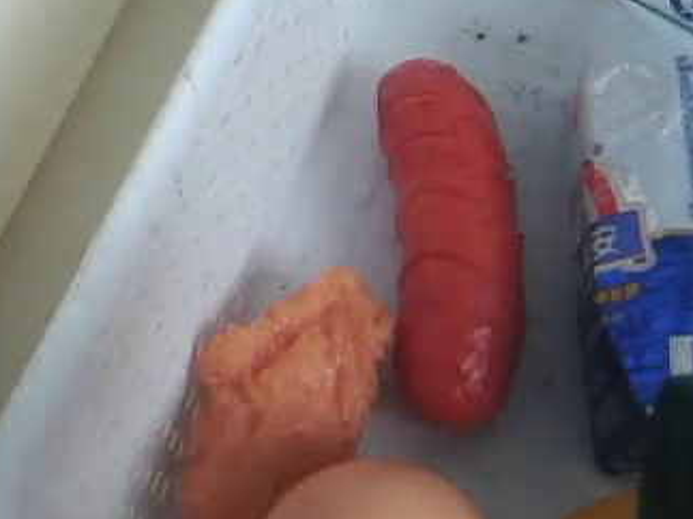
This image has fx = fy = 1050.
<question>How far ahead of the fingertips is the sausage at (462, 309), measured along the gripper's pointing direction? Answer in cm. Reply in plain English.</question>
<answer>The forward distance from the fingertips along the gripper's axis to the sausage at (462, 309) is 9.7 centimeters.</answer>
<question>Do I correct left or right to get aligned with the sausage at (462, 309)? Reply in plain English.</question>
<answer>The lateral correction needed for the sausage at (462, 309) is to the right.</answer>
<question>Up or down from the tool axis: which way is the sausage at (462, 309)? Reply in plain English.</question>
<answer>In the gripper frame, pointing straight at the sausage at (462, 309) requires the gripper to move down.</answer>
